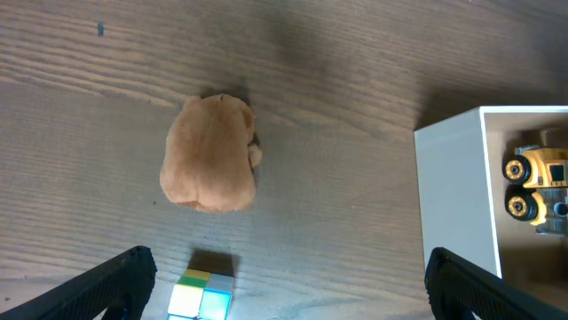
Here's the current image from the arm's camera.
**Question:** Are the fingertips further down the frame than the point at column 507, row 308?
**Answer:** no

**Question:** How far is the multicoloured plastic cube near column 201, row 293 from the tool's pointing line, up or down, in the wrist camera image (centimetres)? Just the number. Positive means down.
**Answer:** 14.5

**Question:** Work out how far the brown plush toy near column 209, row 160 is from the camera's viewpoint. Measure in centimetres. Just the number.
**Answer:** 23.1

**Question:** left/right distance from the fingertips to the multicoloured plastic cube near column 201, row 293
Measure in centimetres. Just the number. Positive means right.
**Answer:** -7.5

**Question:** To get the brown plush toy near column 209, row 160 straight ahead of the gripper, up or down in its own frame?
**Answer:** down

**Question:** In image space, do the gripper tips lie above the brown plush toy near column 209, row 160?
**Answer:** no

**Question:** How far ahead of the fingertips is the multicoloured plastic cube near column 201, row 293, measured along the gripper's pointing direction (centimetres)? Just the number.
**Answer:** 10.5

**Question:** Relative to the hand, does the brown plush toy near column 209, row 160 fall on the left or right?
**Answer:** left

